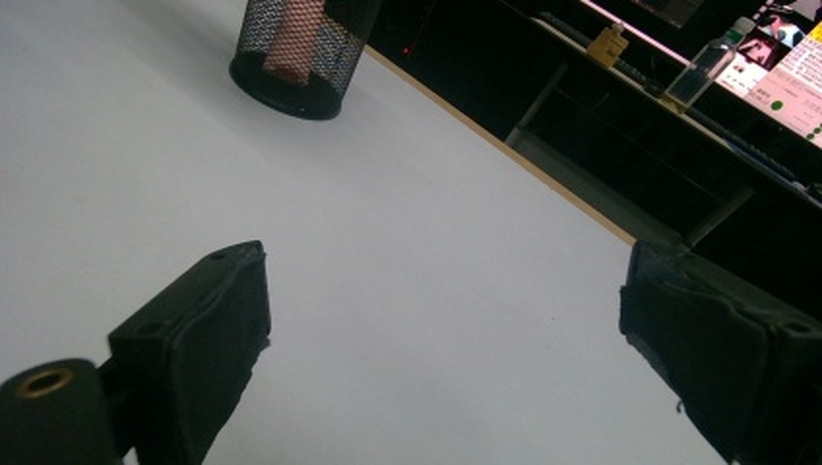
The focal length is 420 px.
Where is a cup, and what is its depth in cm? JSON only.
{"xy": [291, 59], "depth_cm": 27.0}
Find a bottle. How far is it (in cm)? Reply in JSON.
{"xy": [702, 66], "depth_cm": 109.2}
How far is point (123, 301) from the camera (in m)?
0.142
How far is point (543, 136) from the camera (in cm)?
165.3
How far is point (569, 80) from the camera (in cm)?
153.8
